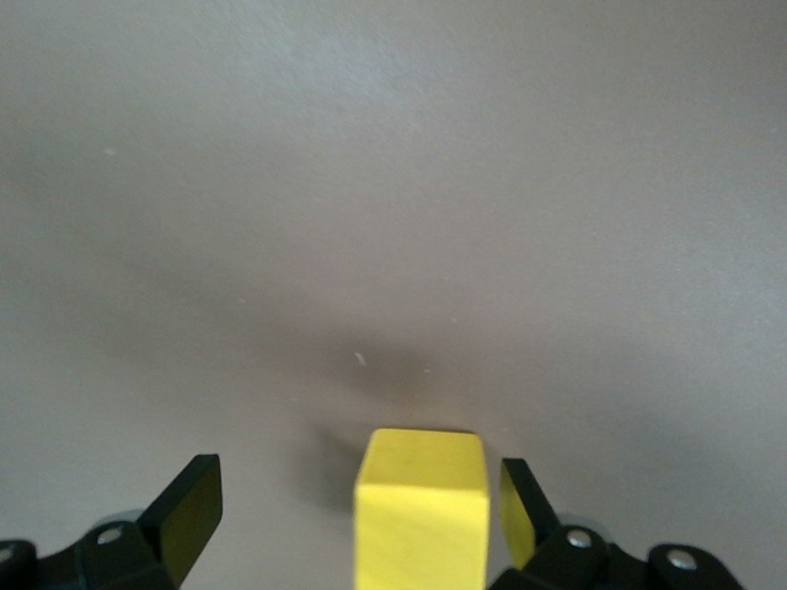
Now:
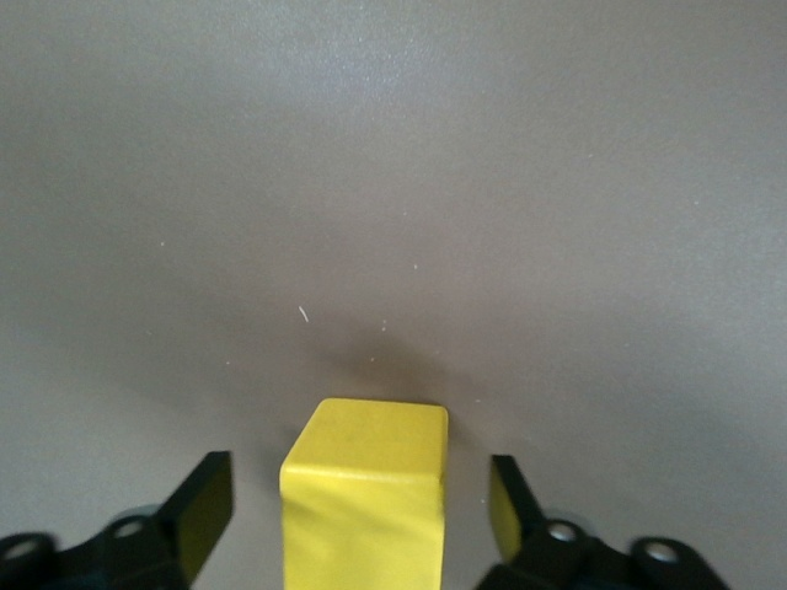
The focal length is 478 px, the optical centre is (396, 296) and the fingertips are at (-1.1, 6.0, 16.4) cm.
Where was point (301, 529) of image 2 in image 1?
[372, 537]
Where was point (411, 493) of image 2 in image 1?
[460, 506]
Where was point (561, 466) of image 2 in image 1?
[575, 482]
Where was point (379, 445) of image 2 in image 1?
[430, 467]
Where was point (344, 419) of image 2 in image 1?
[399, 446]
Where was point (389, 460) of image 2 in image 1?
[440, 479]
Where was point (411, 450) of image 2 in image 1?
[456, 471]
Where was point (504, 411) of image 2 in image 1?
[527, 437]
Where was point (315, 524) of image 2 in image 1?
[383, 533]
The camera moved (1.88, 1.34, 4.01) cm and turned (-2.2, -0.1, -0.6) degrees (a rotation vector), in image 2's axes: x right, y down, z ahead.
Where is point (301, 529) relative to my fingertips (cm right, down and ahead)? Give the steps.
Same point in image 1: (372, 537)
Lens distortion: small
With the camera's turn undone = (372, 537) rotated by (2.2, 0.1, 0.6) degrees = (371, 514)
Shift in x = 371 - 301 = 70 px
Pixels from centre = 371 - 396 = -25 px
Depth = (focal length * move right - pixels from centre * move ahead) / shift = (478 * 1.88 - (-25) * 4.01) / 70 = (898.64 - (-100.25)) / 70 = 998.89 / 70 = 14.3 cm
Right of the camera = (x - centre x) * depth / focal length = (301 - 396) * 14.3 / 478 = -2.8 cm
Down from the camera = (y - centre y) * depth / focal length = (529 - 296) * 14.3 / 478 = 7.0 cm
From the fingertips = (right, down, depth) - fingertips = (-2.8, 7.0, 14.3) - (-1.1, 6.0, 16.4) = (-1.7, 1.0, -2.1) cm
Between the fingers? yes
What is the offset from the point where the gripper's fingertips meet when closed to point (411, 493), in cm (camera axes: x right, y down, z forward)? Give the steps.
Same point in image 1: (460, 506)
Lens distortion: small
With the camera's turn undone = (460, 506) rotated by (2.2, 0.1, 0.6) degrees = (458, 485)
Shift in x = 458 - 411 = 47 px
Pixels from centre = 458 - 396 = 62 px
Depth = (focal length * move right - pixels from centre * move ahead) / shift = (478 * 1.88 - 62 * 4.01) / 47 = (898.64 - 248.62) / 47 = 650.02 / 47 = 13.8 cm
Right of the camera = (x - centre x) * depth / focal length = (411 - 396) * 13.8 / 478 = 0.4 cm
Down from the camera = (y - centre y) * depth / focal length = (493 - 296) * 13.8 / 478 = 5.7 cm
From the fingertips = (right, down, depth) - fingertips = (0.4, 5.7, 13.8) - (-1.1, 6.0, 16.4) = (1.5, -0.3, -2.6) cm
Between the fingers? maybe
